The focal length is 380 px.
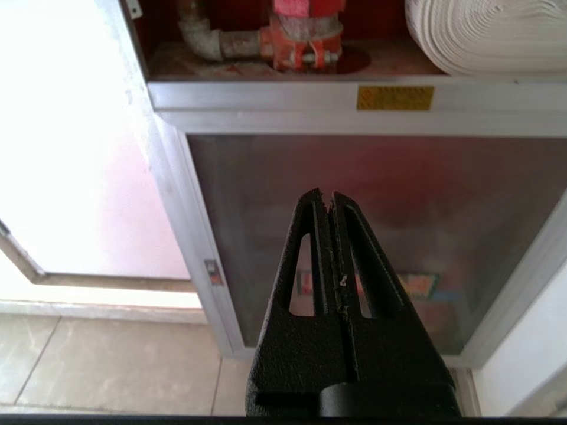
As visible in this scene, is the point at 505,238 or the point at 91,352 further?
the point at 91,352

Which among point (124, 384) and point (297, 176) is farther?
point (124, 384)

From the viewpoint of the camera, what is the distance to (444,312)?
2.610 ft

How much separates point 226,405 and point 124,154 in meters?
0.761

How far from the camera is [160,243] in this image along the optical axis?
1.076 m

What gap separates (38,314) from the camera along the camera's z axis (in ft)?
4.447

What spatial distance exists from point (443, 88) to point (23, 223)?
3.631 feet

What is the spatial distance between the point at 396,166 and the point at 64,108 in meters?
0.666

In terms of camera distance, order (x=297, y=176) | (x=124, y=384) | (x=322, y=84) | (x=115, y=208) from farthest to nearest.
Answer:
1. (x=124, y=384)
2. (x=115, y=208)
3. (x=297, y=176)
4. (x=322, y=84)

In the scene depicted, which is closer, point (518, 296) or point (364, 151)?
point (364, 151)

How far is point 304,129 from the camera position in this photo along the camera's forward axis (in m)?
0.508

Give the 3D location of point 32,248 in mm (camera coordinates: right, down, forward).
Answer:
(-745, 108, 1152)

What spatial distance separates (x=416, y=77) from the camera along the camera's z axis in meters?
0.455

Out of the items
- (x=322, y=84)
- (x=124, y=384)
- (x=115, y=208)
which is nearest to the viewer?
(x=322, y=84)

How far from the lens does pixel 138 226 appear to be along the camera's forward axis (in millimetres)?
1032

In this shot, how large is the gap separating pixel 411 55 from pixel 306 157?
0.638 feet

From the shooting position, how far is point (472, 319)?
804 millimetres

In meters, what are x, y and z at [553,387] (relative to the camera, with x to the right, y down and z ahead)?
(0.477, 0.309, 0.658)

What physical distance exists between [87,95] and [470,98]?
686mm

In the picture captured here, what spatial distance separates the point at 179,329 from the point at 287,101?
103.6cm

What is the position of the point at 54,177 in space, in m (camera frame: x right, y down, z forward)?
(-0.546, -0.083, 0.928)

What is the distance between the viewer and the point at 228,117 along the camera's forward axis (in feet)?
1.666

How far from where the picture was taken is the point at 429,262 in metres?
0.684
